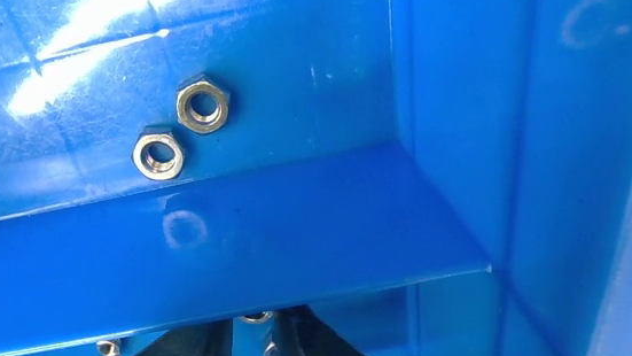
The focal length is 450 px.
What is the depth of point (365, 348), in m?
0.170
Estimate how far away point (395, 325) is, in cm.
16.4
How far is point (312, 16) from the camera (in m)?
0.110
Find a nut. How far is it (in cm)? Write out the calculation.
Location: (204, 124)
Edges: (203, 75), (203, 133)
Size in pixels = 133 - 75 = 58 px
Physical size ≈ 1.5 cm
Depth = focal length * physical size / size in pixels = 450 * 1.5 / 58 = 11.6 cm
